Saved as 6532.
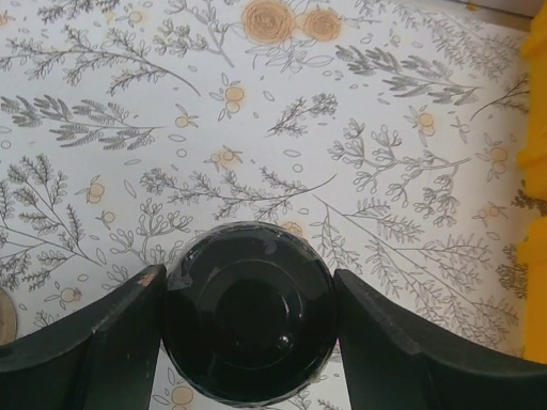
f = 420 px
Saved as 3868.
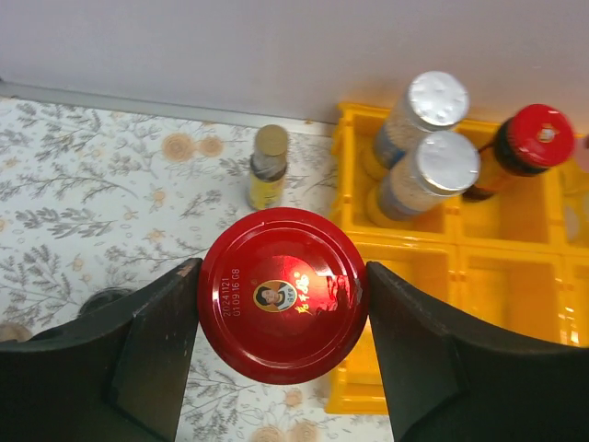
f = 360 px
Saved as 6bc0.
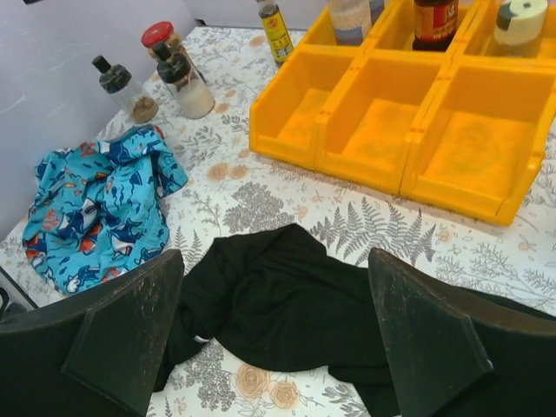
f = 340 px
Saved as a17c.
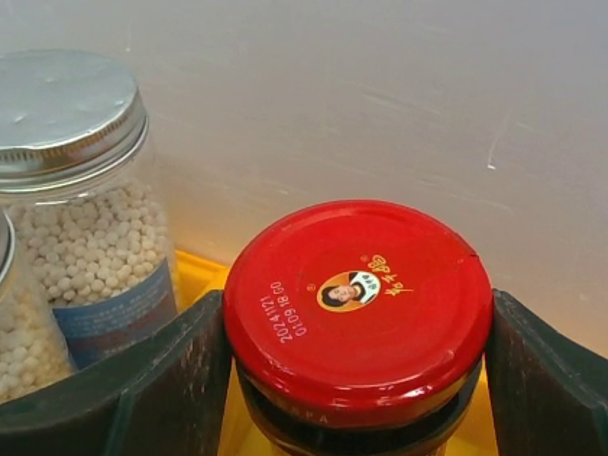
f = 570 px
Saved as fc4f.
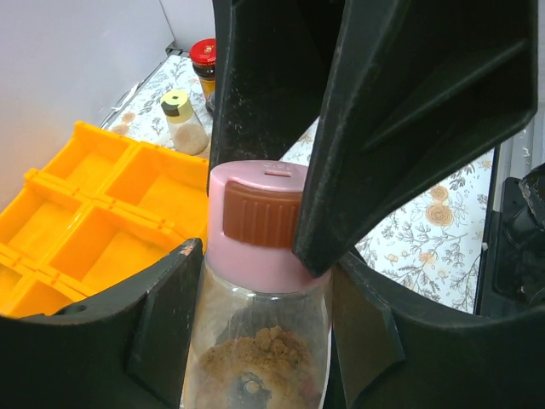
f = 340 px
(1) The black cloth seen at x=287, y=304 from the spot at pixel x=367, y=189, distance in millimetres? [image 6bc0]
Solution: about 187 millimeters
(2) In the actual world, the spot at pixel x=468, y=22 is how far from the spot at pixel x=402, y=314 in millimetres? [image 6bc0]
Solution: about 495 millimeters
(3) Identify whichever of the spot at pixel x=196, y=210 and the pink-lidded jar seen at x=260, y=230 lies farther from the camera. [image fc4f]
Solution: the spot at pixel x=196, y=210
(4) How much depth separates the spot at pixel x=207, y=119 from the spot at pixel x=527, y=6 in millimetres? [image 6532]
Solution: about 59 millimeters
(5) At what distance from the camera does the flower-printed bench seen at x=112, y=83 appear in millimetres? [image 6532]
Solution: about 291 millimeters
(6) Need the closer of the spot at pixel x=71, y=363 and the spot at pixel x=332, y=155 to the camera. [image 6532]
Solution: the spot at pixel x=71, y=363
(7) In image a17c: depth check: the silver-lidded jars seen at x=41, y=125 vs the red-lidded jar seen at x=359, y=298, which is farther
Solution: the silver-lidded jars
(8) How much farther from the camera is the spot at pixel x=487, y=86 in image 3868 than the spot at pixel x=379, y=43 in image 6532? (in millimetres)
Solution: 84 millimeters
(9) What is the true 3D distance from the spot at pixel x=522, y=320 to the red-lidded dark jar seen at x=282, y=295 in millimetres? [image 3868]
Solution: about 407 millimeters
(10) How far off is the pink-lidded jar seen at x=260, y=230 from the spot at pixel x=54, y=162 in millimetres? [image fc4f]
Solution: about 617 millimeters
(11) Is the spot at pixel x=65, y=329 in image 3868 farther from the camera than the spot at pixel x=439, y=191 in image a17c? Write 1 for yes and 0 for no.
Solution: 0
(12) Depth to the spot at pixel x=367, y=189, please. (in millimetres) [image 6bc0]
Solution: about 463 millimeters
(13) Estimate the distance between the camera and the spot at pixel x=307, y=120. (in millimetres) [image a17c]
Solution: about 221 millimeters
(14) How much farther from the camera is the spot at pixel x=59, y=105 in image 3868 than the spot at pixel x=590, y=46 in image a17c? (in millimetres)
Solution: 283 millimeters
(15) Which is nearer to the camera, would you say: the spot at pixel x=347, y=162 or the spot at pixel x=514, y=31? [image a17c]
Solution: the spot at pixel x=514, y=31
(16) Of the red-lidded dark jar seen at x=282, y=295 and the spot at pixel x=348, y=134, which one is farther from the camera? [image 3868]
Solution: the spot at pixel x=348, y=134
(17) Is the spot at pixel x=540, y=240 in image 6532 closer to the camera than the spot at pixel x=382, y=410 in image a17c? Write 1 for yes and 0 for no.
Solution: 0
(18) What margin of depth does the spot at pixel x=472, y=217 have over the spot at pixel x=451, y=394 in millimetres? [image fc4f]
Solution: about 450 millimeters
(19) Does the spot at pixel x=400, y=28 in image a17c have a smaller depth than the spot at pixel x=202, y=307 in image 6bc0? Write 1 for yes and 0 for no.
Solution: 1
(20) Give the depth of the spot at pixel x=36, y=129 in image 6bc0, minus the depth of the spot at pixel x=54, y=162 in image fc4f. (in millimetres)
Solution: 106 millimeters
